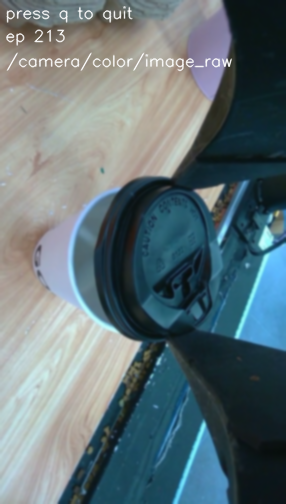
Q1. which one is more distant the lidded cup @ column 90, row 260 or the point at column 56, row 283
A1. The point at column 56, row 283

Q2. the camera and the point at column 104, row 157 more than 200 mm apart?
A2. Yes

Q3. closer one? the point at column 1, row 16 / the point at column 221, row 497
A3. The point at column 1, row 16

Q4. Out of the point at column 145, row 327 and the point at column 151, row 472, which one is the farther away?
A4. The point at column 151, row 472

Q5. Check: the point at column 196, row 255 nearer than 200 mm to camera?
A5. Yes

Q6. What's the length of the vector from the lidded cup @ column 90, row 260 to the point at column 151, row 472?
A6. ~298 mm

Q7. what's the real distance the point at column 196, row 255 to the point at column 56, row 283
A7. ~93 mm

